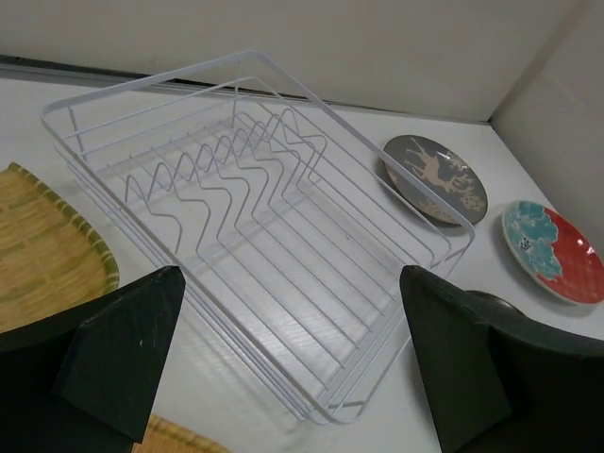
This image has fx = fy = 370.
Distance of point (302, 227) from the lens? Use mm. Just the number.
523

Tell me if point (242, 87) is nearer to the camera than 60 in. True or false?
true

